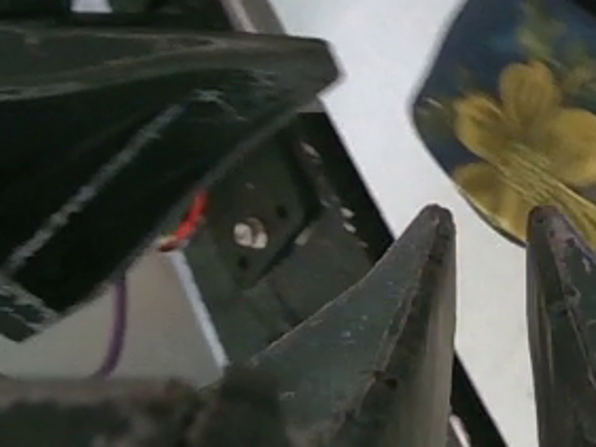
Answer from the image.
Can you see whether the point at <476, 240> or the point at <113, 231> is farther from the camera? Answer in a sentence. Answer: Between the point at <476, 240> and the point at <113, 231>, the greater distance from the camera belongs to the point at <476, 240>.
What distance is the point at <143, 337> from the camera at? Answer in a sentence. Answer: The camera sees the point at <143, 337> at a depth of 52.4 cm.
Compared with the point at <355, 200>, is the point at <151, 316> closer to the camera? Answer: no
Estimate the true distance between the point at <314, 270> and the point at <113, 231>. Reply in plain English. Answer: Straight-line distance, the point at <314, 270> to the point at <113, 231>: 20.0 cm.
What's the spatial distance between the point at <355, 200> and the point at <151, 316>? Answer in a sentence. Answer: The 3D distance between the point at <355, 200> and the point at <151, 316> comes to 17.6 cm.
Does the point at <274, 70> or the point at <314, 270> sit farther from the camera? Answer in a sentence. Answer: Between the point at <274, 70> and the point at <314, 270>, the greater distance from the camera belongs to the point at <314, 270>.
